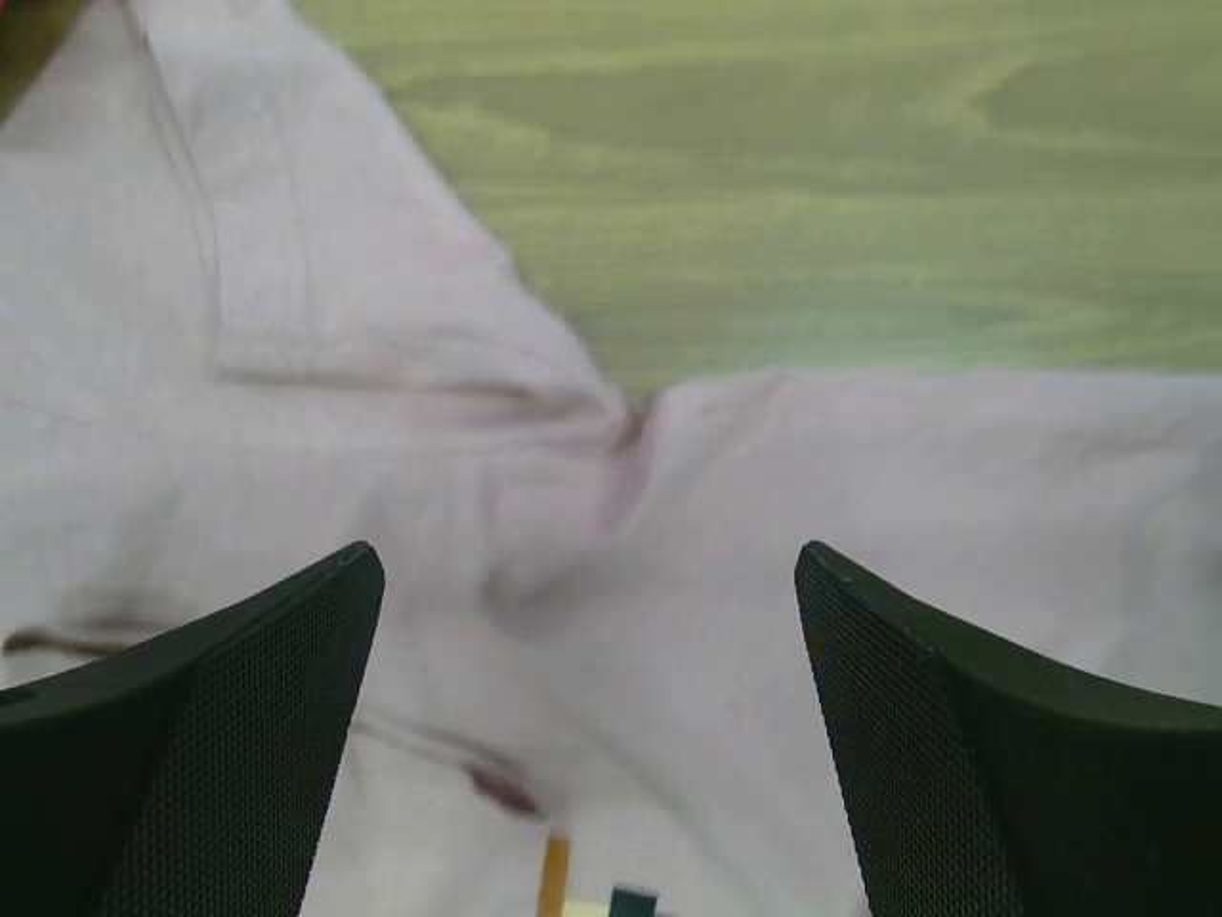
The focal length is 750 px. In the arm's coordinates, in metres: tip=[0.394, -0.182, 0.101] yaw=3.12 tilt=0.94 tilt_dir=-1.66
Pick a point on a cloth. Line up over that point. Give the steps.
Cloth: at (277, 358)
Where the gripper would land: (572, 546)
Error right in the image ≈ -0.088 m
Error up in the image ≈ 0.057 m
Image right, in the arm's axes = (cos(yaw), sin(yaw)) = (cos(3.12), sin(3.12)) = (-1.000, 0.022)
Image up, in the arm's axes = (-sin(yaw), cos(yaw)) = (-0.022, -1.000)
Move = error right × image right + error up × image up = -0.088 × (-1.000, 0.022) + 0.057 × (-0.022, -1.000) = (0.087, -0.059) m
Target = tip + move = (0.394, -0.182) + (0.087, -0.059) = (0.481, -0.241) m
Length of the move = √(0.087² + (-0.059)²) = 0.105 m
Lined up before the move (within 0.02 m)? 0.105 ≥ 0.02, so no
